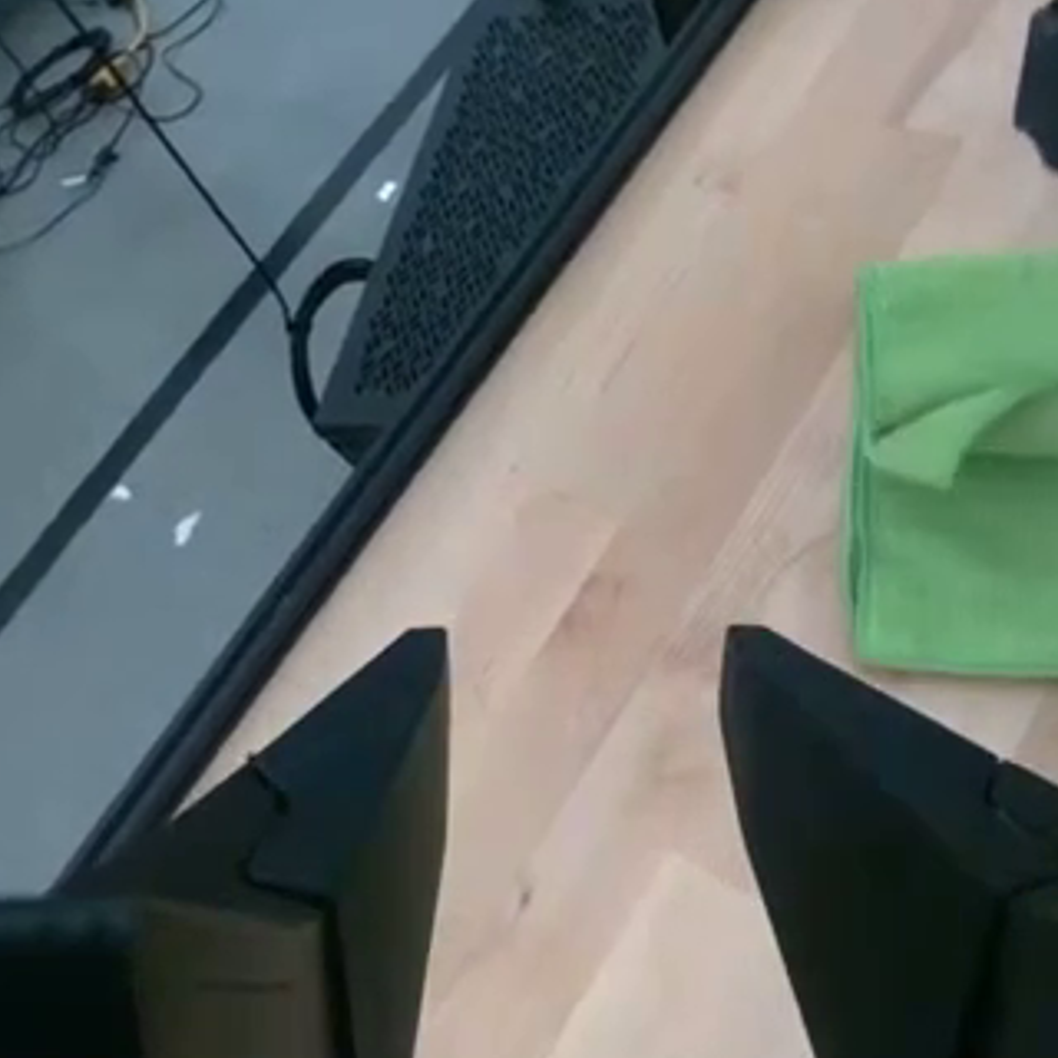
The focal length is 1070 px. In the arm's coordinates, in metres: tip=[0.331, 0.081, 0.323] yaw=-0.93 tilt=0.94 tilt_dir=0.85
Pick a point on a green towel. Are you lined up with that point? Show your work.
Green towel: pixel (1053, 533)
Spot straight below the gripper: (789, 1026)
Offset right in the image ≈ 0.131 m
Offset up in the image ≈ 0.173 m
Image right, in the arm's axes = (cos(yaw), sin(yaw)) = (cos(-0.93), sin(-0.93)) = (0.598, -0.802)
Image up, in the arm's axes = (-sin(yaw), cos(yaw)) = (0.802, 0.598)
Move = offset right × image right + offset up × image up = 0.131 × (0.598, -0.802) + 0.173 × (0.802, 0.598) = (0.217, -0.002) m
New position = tip + move = (0.331, 0.081) + (0.217, -0.002) = (0.548, 0.079) m
Distance to move = √(0.217² + (-0.002)²) = 0.217 m
Lined up (within 0.02 m)? 0.217 ≥ 0.02, so no
